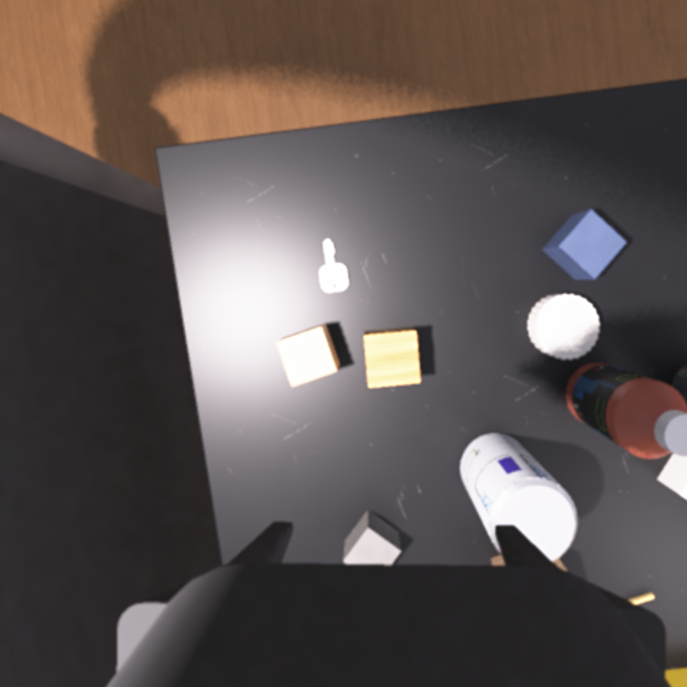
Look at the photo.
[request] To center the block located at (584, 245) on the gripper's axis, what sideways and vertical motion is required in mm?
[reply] Right by 167 mm, up by 115 mm.
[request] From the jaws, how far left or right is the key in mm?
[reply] Left by 59 mm.
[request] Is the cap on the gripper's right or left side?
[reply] Right.
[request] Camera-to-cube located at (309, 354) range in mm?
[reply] Roughly 436 mm.
